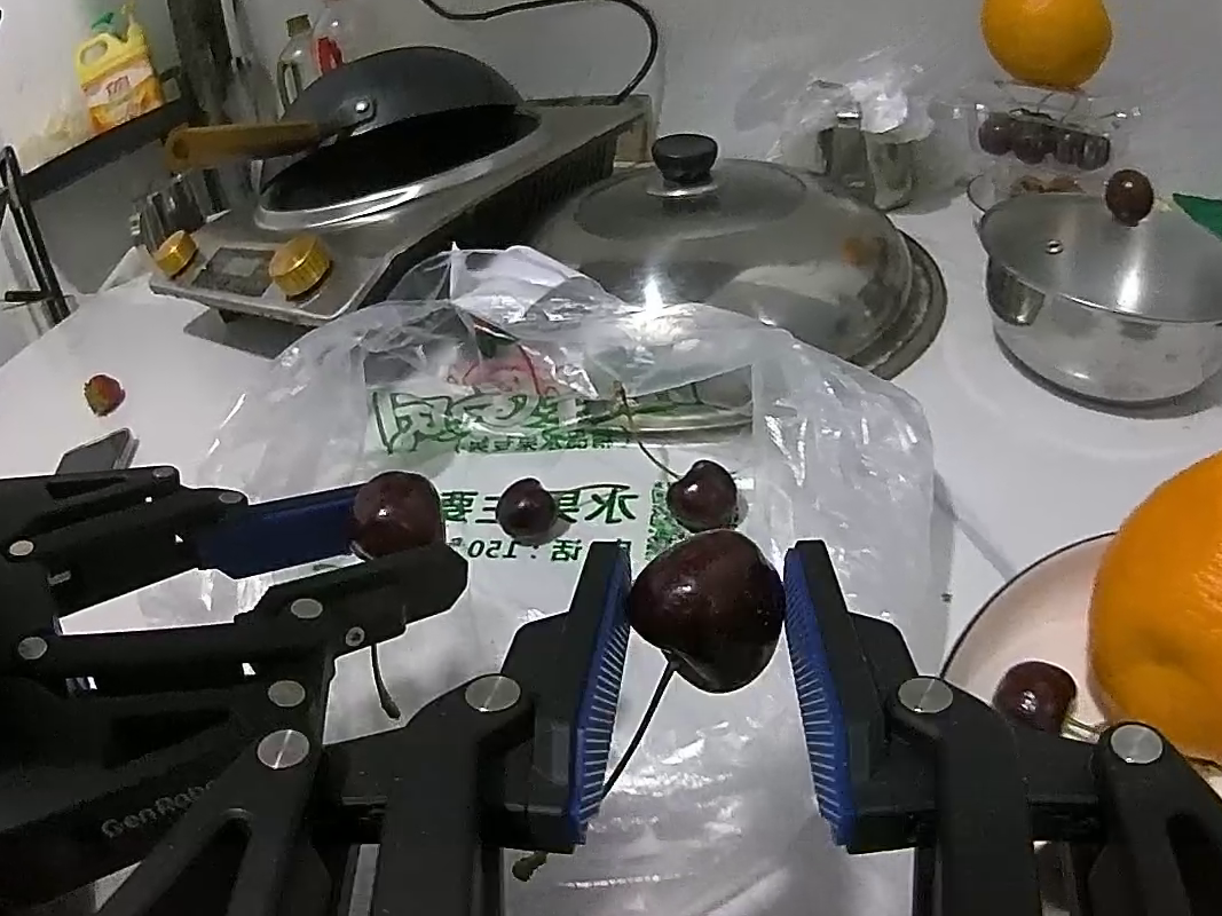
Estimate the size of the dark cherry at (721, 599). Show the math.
Actual size ≈ 2.3 cm
Endpoints: (669, 655), (762, 556)
Size in the image = √((762 - 669)² + (655 - 556)²) = 136 px
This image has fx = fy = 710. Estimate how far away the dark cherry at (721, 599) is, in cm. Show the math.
Distance from the camera = focal length · actual size / size in the image = 710 · 2.3 / 136 = 12.0 cm
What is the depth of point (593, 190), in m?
0.477
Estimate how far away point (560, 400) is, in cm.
34.7
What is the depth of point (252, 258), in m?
0.450
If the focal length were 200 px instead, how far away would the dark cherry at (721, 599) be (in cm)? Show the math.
Distance from the camera = focal length · actual size / size in the image = 200 · 2.3 / 136 = 3.4 cm
